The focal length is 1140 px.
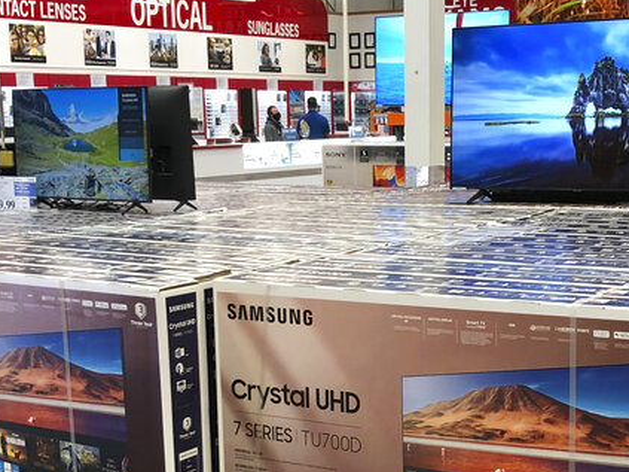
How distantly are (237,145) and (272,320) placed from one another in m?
14.8

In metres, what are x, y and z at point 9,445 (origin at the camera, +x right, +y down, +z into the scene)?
(-1.08, 0.75, 4.08)

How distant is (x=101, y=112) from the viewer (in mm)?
6119

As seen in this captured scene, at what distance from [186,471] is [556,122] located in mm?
3045

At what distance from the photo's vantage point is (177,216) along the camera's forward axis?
6237 mm

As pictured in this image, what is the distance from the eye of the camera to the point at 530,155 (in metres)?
5.96

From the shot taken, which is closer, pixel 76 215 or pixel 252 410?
pixel 252 410

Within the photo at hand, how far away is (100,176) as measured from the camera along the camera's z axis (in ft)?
20.5

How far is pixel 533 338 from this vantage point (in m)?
3.09

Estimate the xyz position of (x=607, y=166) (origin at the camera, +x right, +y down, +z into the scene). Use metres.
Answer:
(1.47, -0.35, 5.70)

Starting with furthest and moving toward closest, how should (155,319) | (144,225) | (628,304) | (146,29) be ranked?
(146,29) > (144,225) > (155,319) > (628,304)

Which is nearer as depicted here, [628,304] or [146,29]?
[628,304]

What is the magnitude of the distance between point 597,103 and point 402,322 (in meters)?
2.74

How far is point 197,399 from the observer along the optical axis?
372 cm

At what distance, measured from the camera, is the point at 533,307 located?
3080 mm

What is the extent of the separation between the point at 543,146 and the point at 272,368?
279cm

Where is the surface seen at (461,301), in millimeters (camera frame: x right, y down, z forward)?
(418, 185, 3215)

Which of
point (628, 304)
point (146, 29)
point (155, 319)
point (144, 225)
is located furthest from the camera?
point (146, 29)

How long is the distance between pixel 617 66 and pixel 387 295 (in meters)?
2.68

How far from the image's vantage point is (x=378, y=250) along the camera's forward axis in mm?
4385

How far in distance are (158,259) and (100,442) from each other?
0.80m

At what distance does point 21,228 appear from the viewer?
568 cm

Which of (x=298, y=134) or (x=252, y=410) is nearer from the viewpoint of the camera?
(x=252, y=410)
